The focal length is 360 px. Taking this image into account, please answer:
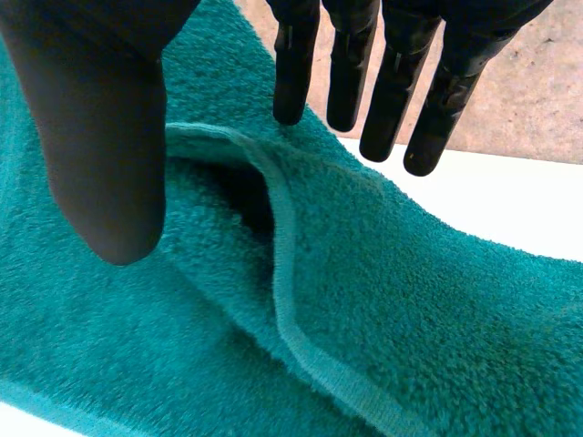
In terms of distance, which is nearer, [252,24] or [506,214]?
[506,214]

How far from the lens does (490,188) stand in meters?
0.40

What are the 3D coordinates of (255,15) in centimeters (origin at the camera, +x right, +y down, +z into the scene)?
(-7.3, -44.4, 79.2)

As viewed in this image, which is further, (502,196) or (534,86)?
(534,86)

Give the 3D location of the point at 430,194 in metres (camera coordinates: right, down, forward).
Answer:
(0.150, -0.022, 0.377)

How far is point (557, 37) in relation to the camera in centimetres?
49.4

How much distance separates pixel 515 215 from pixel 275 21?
64.9 centimetres

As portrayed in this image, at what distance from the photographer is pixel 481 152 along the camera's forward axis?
596 mm

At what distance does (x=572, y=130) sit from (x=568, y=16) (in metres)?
0.15

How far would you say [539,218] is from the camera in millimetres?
314

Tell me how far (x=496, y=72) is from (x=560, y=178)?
0.680 ft

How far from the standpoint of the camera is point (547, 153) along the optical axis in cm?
53.9

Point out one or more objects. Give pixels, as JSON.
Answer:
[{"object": "hem", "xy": [281, 265]}]

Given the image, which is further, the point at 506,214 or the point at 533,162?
the point at 533,162

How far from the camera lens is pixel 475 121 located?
1.925 feet

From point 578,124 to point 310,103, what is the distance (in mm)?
467

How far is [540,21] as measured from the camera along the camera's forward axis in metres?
0.50

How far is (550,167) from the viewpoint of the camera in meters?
0.51
